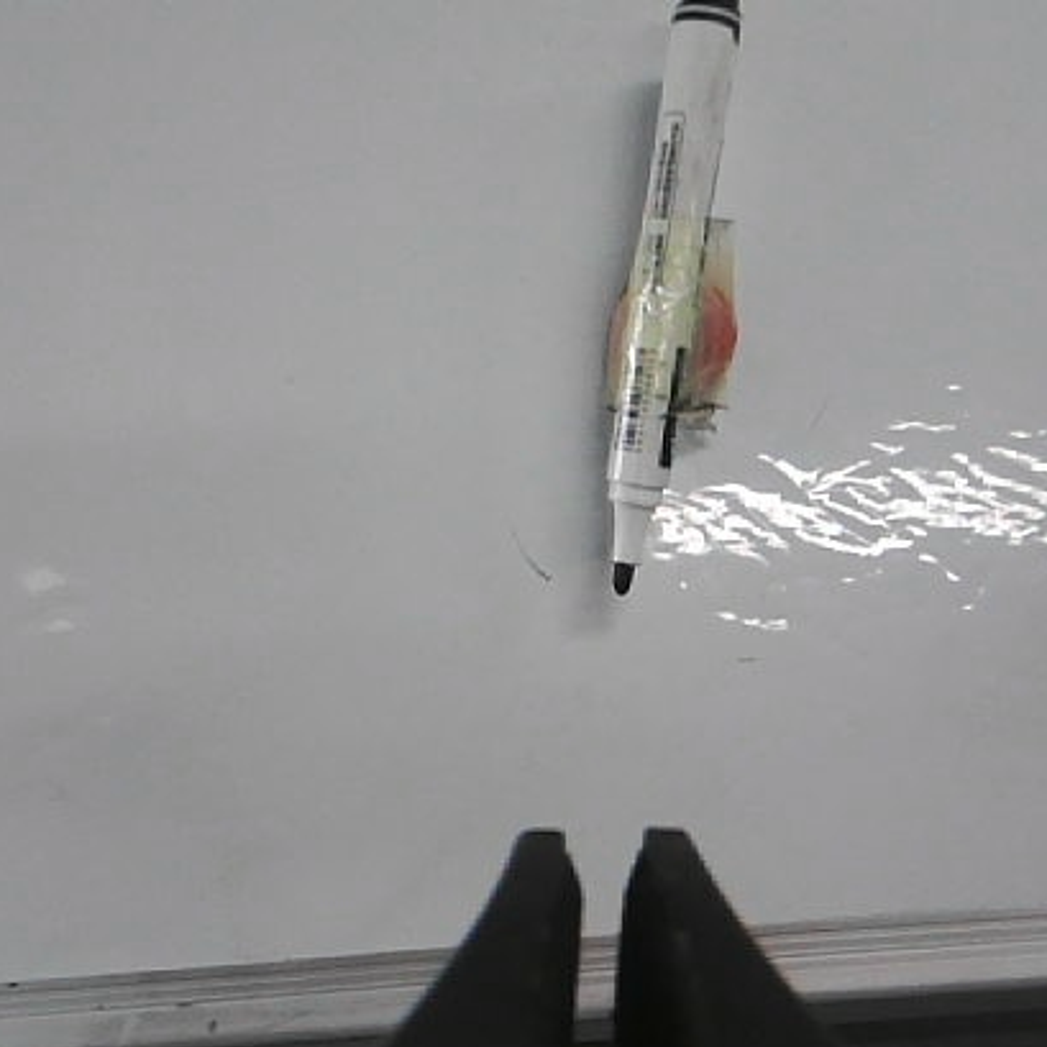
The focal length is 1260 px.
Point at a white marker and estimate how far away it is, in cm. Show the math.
Pixel: (671, 285)
Opposite edges: (626, 289), (696, 299)
Size in pixels = √((696 − 626)² + (299 − 289)²) = 71 px
Physical size ≈ 1.6 cm
Distance = focal length × physical size / size in pixels = 1260 × 1.6 / 71 = 28.4 cm
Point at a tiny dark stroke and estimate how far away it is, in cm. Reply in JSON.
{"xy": [526, 554], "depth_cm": 30.7}
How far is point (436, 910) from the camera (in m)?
0.309
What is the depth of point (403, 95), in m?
0.305
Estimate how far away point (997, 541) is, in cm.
31.2
